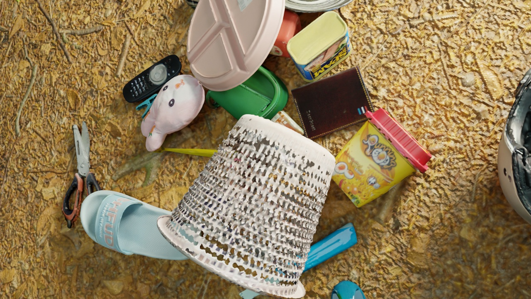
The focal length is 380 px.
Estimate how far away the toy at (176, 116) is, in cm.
70.5
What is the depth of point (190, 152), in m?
0.70
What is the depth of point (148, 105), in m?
0.75
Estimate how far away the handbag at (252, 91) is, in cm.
67.2
